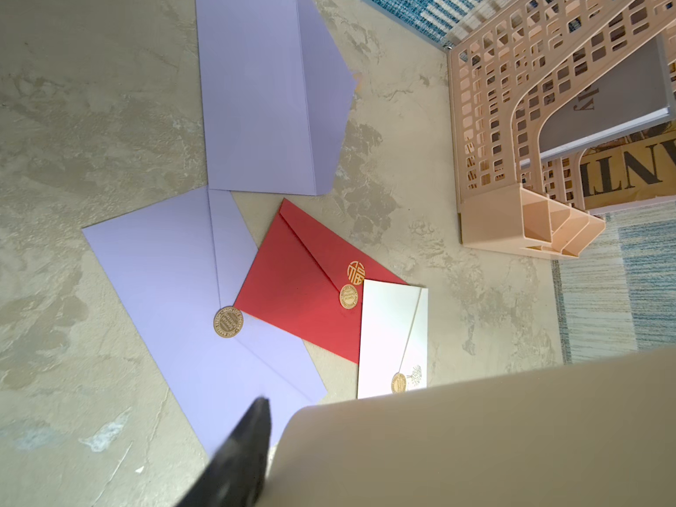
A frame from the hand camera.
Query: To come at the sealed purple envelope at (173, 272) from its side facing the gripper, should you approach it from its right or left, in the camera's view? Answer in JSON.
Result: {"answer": "right"}
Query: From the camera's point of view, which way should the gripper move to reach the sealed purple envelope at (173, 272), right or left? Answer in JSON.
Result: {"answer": "left"}
